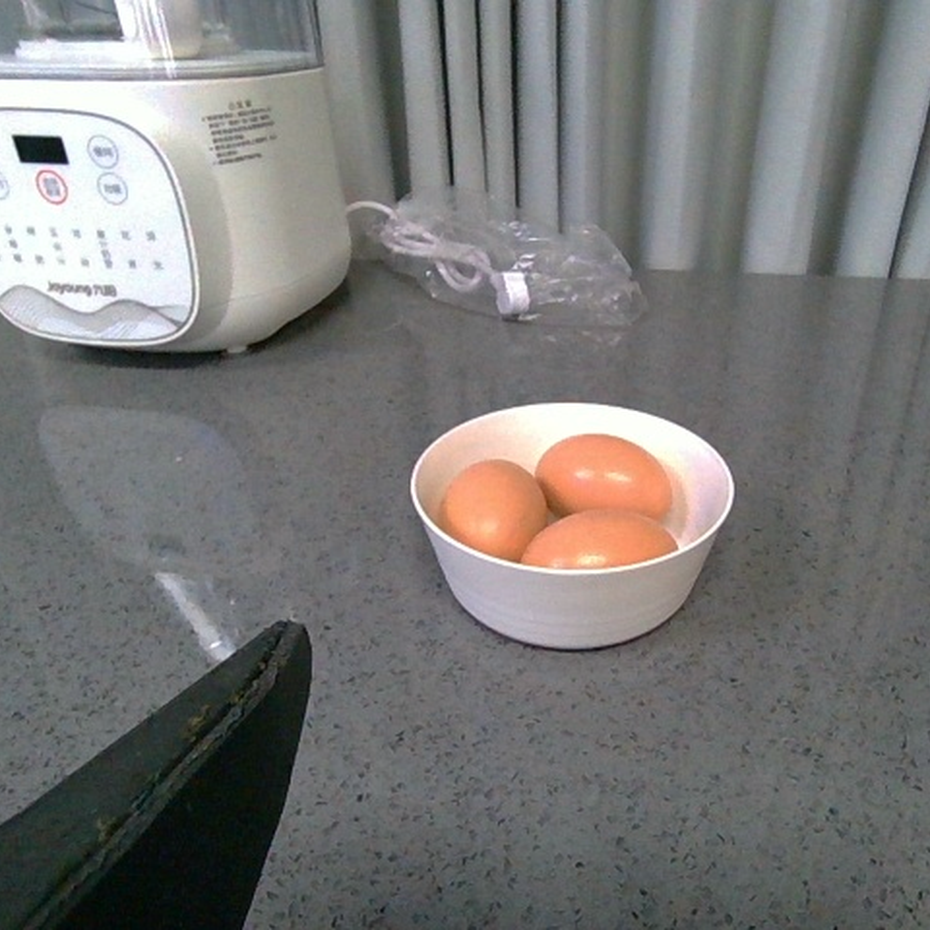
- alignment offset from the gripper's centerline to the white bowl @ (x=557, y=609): 5 mm left / 94 mm down.
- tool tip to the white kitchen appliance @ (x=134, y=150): 430 mm.
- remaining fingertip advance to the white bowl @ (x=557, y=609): 119 mm.
